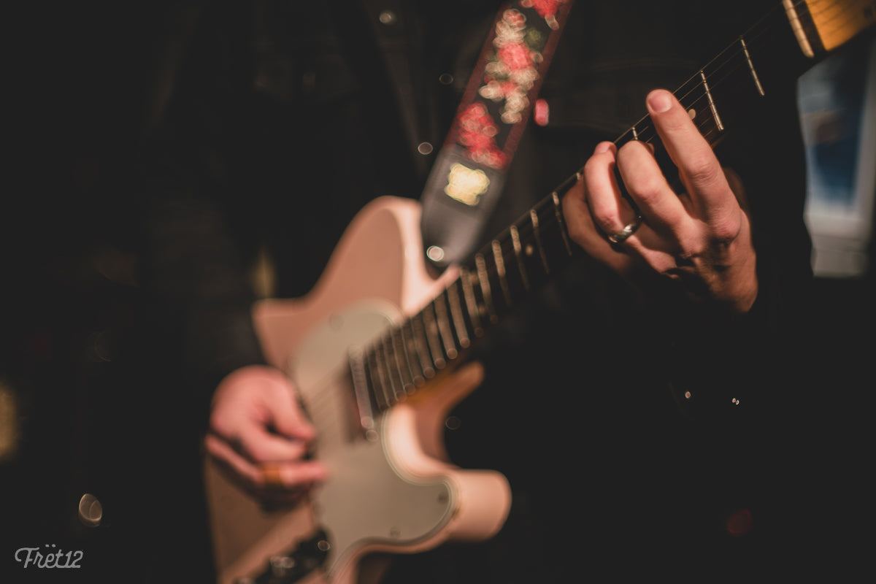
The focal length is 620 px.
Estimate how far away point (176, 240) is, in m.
0.655
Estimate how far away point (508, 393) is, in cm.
51.6
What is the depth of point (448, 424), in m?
0.538
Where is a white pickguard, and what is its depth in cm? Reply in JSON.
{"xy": [360, 460], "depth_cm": 50.7}
